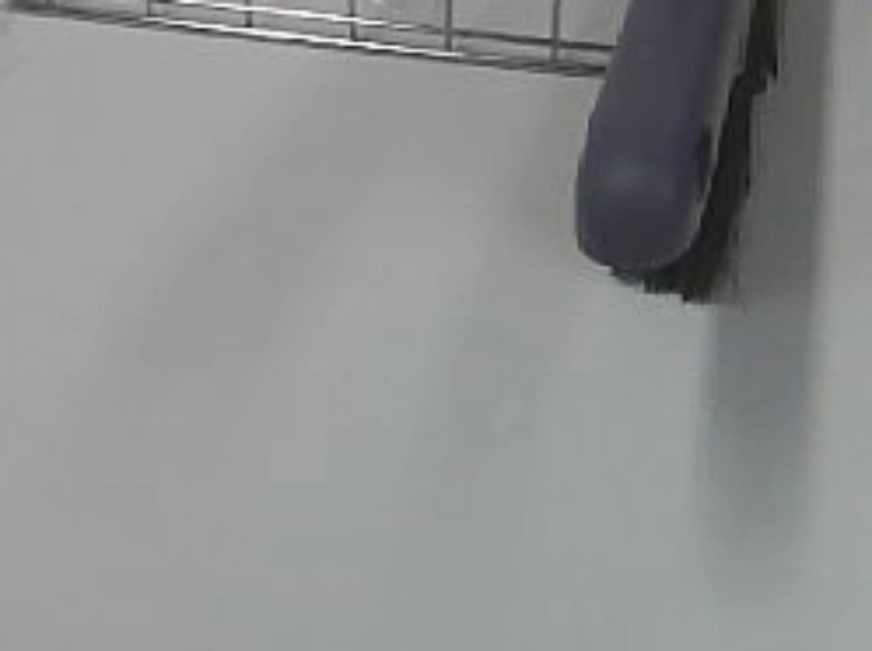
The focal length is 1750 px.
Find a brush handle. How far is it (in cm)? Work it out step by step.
Position in the image: (677, 57)
Opposite edges: (624, 21), (743, 52)
Span in the image = √((743 - 624)² + (52 - 21)²) = 123 px
Physical span ≈ 2.9 cm
Depth = focal length × physical span / span in the image = 1750 × 2.9 / 123 = 41.3 cm
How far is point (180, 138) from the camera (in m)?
0.592
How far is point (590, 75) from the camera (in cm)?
62.6
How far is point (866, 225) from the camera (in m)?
0.572
